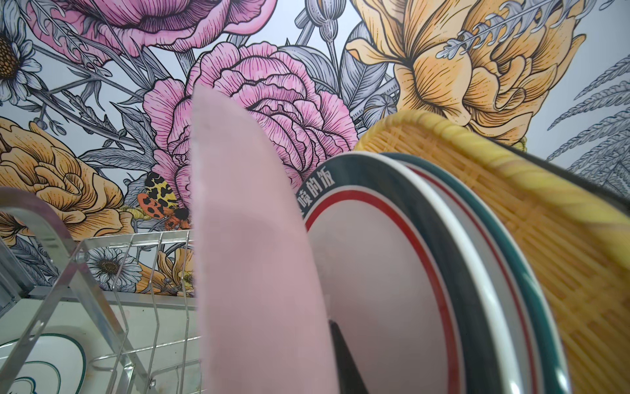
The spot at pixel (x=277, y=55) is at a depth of 11.2 inches.
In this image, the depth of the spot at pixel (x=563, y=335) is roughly 3.3 inches.
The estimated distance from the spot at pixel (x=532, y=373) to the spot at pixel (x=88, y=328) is 24.7 inches.
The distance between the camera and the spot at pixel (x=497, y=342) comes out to 2.4 inches.
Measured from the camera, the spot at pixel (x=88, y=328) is 16.5 inches away.
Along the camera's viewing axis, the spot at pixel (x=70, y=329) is 16.3 inches out.
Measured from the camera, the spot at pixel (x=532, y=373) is 2.7 inches away.
